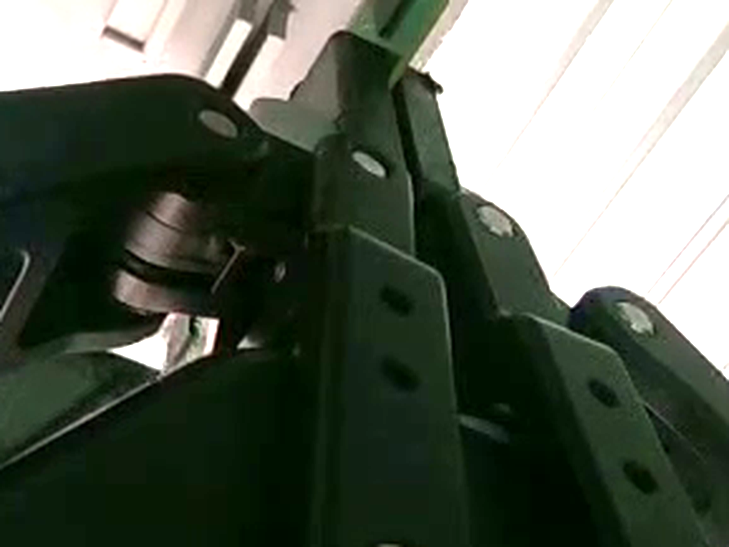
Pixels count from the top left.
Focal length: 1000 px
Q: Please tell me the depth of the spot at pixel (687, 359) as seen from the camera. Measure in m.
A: 0.123 m.
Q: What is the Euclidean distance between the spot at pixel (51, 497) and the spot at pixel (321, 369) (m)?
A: 0.024 m.
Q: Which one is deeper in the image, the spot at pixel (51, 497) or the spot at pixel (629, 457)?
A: The spot at pixel (629, 457).
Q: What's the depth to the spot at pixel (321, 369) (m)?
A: 0.084 m.
